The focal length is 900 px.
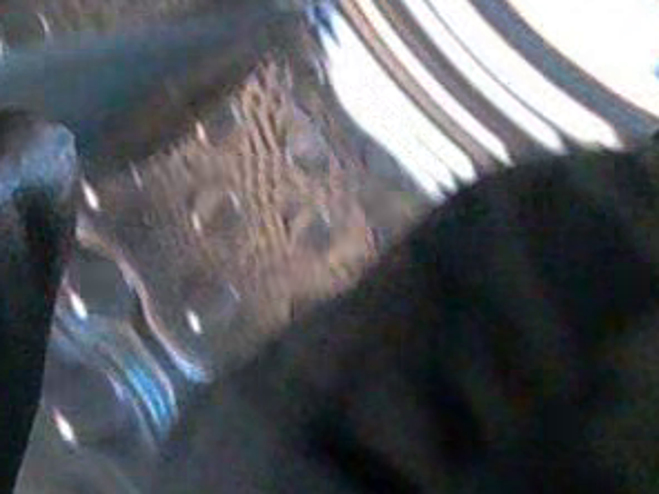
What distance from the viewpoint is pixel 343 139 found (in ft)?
1.436

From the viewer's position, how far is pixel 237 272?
1.285 feet

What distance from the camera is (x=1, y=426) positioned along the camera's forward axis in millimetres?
72

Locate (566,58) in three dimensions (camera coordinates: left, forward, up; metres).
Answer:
(-0.110, 0.425, 0.088)

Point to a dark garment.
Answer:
[657,328]

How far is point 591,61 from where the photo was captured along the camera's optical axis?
421mm

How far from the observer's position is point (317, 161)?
431mm

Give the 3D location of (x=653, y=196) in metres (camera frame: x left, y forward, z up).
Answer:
(-0.035, 0.101, 0.006)

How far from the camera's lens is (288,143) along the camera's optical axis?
0.423 meters

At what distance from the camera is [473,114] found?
16.87 inches

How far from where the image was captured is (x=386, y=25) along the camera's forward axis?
42.8 centimetres
